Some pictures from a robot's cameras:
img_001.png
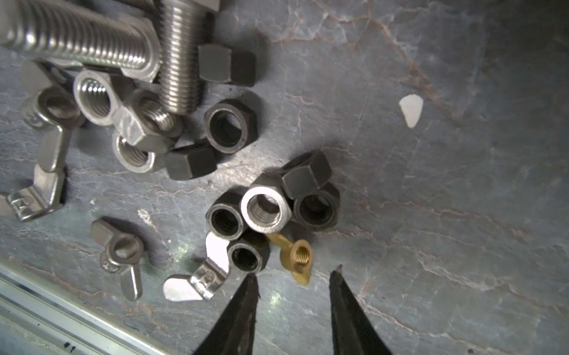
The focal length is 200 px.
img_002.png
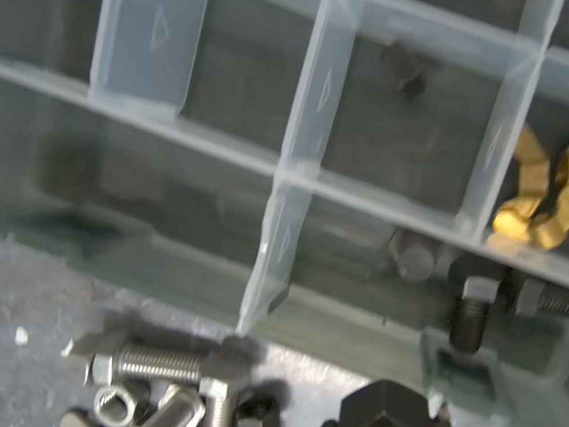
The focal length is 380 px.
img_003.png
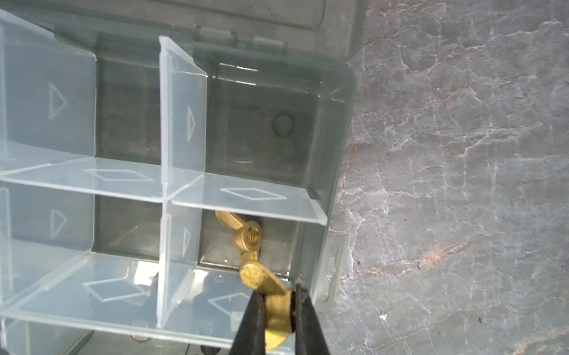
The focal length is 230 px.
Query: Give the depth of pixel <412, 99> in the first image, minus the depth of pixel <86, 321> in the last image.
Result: -2.6 cm
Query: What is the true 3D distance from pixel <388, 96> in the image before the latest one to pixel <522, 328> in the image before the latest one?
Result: 12.7 cm
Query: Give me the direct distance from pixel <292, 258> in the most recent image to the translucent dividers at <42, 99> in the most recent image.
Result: 16.4 cm
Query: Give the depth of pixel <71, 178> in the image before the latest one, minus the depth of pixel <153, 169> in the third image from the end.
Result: 13.6 cm
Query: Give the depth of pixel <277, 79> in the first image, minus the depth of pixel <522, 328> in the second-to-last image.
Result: -8.2 cm
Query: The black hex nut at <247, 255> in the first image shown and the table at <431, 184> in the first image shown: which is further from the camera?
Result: The black hex nut
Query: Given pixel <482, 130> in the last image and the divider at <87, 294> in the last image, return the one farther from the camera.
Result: Pixel <482, 130> in the last image
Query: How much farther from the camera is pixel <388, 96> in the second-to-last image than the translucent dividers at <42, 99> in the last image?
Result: 7.3 cm
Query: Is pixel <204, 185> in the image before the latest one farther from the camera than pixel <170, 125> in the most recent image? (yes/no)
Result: Yes
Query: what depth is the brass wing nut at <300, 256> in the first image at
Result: 10.3 cm
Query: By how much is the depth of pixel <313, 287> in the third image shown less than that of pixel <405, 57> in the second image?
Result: 3.7 cm
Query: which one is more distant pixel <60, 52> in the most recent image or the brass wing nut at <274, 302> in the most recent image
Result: Pixel <60, 52> in the most recent image
